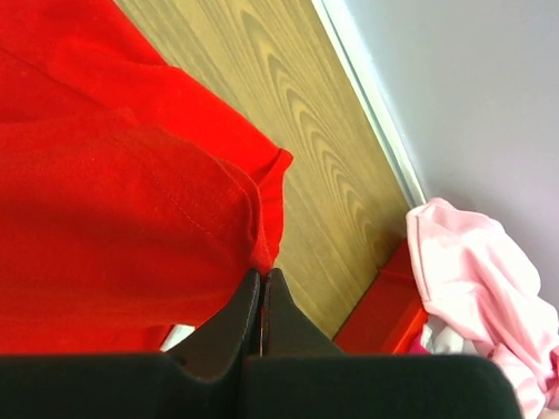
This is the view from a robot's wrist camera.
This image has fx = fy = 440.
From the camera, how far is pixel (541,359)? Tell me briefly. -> That's 0.315 m.
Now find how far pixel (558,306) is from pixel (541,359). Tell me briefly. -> 0.175 m or so.
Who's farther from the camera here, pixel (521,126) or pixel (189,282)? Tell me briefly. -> I think pixel (521,126).
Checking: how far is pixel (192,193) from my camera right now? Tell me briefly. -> It's about 0.201 m away.
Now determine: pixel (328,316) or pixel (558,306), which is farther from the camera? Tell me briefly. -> Pixel (558,306) is the farther one.
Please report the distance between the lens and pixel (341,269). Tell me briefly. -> Roughly 0.400 m.
